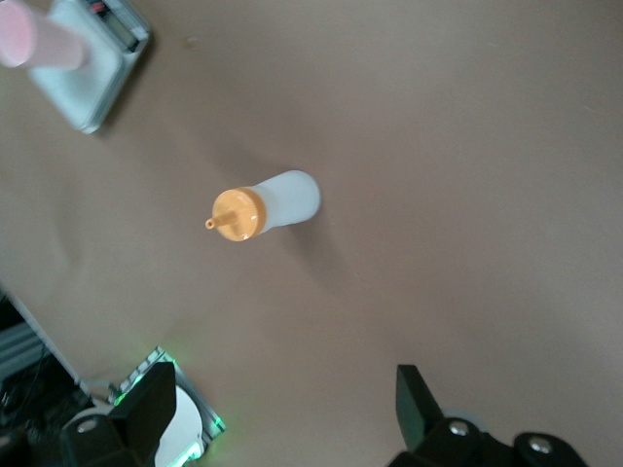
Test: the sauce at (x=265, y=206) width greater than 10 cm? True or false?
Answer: False
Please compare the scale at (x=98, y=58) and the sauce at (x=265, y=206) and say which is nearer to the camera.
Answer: The sauce
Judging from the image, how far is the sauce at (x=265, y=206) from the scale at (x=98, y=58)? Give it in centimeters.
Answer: 38.4 cm
